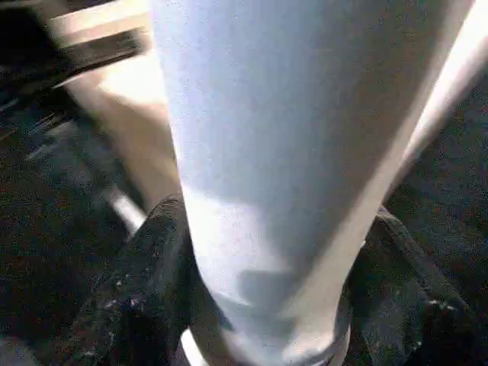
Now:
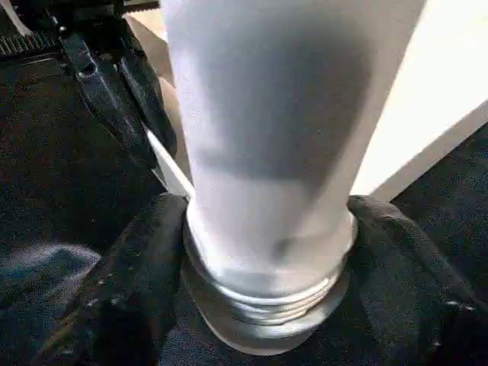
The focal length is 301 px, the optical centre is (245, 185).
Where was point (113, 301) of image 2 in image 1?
on the gripper
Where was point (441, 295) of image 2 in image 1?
on the gripper
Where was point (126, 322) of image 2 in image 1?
on the gripper
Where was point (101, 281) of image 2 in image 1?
on the gripper
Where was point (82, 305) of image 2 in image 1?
on the gripper
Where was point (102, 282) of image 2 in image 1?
on the gripper
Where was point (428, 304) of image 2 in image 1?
on the gripper
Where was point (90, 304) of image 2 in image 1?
on the gripper
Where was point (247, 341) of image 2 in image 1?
out of view
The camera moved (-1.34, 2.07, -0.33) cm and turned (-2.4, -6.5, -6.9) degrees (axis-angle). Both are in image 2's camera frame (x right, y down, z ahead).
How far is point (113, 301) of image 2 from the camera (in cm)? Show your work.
In image 1: it moves with the camera, so can't triangulate
Estimated depth ≈ 5.8 cm
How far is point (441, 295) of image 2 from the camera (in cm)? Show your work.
In image 1: it moves with the camera, so can't triangulate
Estimated depth ≈ 5.9 cm
